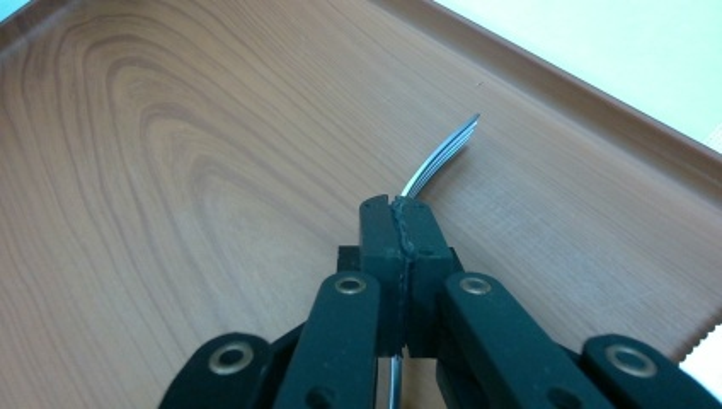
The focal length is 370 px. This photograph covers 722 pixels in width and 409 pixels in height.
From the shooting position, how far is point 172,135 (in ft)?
0.563

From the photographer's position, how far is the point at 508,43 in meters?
0.148

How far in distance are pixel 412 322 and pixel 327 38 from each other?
0.150 m

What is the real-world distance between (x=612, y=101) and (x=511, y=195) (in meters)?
0.048

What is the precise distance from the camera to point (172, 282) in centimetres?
14.2

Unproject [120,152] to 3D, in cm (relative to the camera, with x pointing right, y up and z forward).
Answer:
(-11.3, 2.4, 17.4)

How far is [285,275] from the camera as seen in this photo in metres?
0.135

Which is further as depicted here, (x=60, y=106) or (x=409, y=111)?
(x=60, y=106)

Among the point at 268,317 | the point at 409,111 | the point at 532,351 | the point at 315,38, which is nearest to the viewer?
the point at 532,351

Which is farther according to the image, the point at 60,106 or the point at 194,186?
the point at 60,106

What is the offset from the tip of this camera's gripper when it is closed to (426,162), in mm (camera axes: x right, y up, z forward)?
(16, 22, 24)

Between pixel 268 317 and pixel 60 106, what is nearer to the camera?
pixel 268 317

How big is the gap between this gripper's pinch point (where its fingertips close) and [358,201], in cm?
3.1

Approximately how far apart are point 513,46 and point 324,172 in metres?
0.091

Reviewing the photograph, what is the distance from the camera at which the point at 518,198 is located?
0.427 ft

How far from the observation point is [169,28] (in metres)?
0.204

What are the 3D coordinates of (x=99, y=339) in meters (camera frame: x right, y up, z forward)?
(-0.099, -0.052, 0.139)

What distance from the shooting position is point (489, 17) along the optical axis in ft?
0.561

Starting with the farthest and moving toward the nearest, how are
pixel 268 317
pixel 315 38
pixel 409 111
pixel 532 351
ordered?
pixel 315 38 > pixel 409 111 > pixel 268 317 > pixel 532 351

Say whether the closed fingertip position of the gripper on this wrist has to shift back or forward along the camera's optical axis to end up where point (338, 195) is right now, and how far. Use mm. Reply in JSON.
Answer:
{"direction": "forward", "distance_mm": 31}

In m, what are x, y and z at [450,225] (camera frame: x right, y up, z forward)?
(0.032, -0.008, 0.131)

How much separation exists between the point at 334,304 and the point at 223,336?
0.061 feet

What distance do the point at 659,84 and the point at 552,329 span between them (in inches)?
4.19

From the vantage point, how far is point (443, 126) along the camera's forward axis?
0.147m

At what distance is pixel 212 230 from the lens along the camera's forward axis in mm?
148

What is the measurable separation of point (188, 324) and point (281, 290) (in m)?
0.037

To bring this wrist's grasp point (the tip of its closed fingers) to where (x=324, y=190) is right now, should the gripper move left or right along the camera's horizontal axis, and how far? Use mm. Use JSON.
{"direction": "left", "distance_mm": 23}
